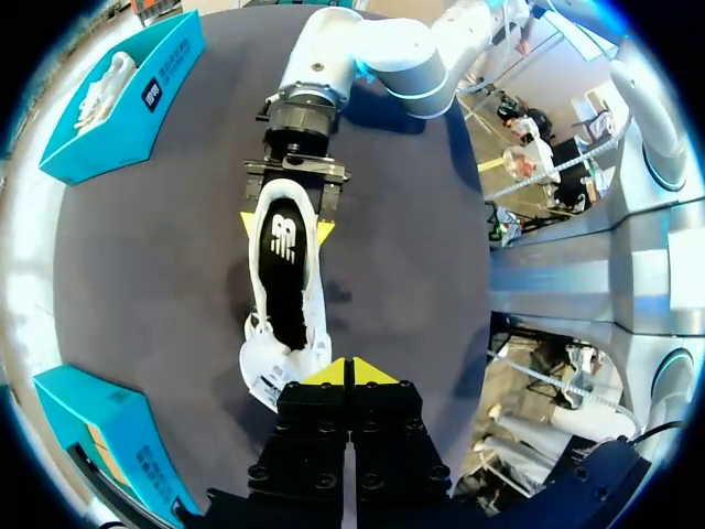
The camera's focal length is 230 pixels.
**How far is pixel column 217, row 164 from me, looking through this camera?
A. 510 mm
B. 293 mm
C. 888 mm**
B. 293 mm

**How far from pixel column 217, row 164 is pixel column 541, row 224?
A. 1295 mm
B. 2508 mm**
A. 1295 mm

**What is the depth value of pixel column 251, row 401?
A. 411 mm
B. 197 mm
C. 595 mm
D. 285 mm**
D. 285 mm

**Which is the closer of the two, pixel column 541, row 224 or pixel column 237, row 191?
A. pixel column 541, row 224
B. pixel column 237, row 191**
B. pixel column 237, row 191

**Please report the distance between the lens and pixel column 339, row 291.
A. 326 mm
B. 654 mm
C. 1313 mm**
A. 326 mm

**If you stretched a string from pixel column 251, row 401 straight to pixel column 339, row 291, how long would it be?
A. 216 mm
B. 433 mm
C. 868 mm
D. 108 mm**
A. 216 mm

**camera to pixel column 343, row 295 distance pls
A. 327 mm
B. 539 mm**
A. 327 mm

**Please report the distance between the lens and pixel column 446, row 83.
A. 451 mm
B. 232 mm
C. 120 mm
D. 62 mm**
B. 232 mm

